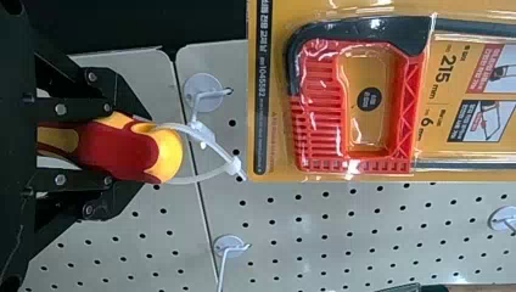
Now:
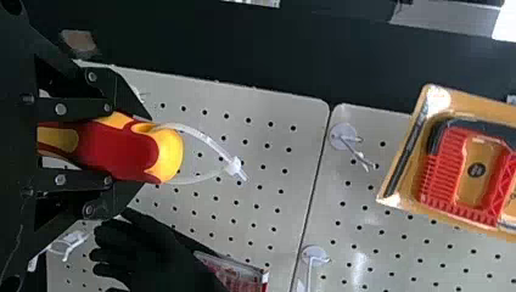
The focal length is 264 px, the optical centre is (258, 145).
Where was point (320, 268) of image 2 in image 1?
[242, 256]
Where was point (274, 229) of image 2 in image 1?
[169, 232]
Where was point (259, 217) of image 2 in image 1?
[145, 224]
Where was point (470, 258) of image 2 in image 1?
[404, 193]
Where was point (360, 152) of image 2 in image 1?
[235, 108]
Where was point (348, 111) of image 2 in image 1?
[195, 53]
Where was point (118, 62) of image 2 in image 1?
out of view
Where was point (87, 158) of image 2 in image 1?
on the gripper
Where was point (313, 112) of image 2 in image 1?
[150, 70]
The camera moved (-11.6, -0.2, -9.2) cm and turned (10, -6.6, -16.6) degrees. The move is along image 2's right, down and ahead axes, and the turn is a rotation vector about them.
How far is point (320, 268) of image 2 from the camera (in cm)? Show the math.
Same point in image 1: (242, 256)
Lens distortion: small
With the camera's turn undone = (242, 256) rotated by (-10, 6.6, 16.6) degrees = (231, 308)
Disparity in x = 231 − 320 = -89 px
Pixels from centre = 231 − 258 = -27 px
Depth = (focal length × move right − pixels from centre × move ahead) ÷ disparity = (264 × (-11.6) − (-27) × (-9.2)) ÷ (-89) = (-3062.4 − 248.4) ÷ (-89) = -3310.8 ÷ (-89) = 37.2 cm
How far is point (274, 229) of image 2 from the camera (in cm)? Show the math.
Same point in image 1: (169, 232)
Lens distortion: small
With the camera's turn undone = (169, 232) rotated by (-10, 6.6, 16.6) degrees = (169, 255)
Disparity in x = 169 − 274 = -105 px
Pixels from centre = 169 − 258 = -89 px
Depth = (focal length × move right − pixels from centre × move ahead) ÷ disparity = (264 × (-11.6) − (-89) × (-9.2)) ÷ (-105) = (-3062.4 − 818.8) ÷ (-105) = -3881.2 ÷ (-105) = 37.0 cm
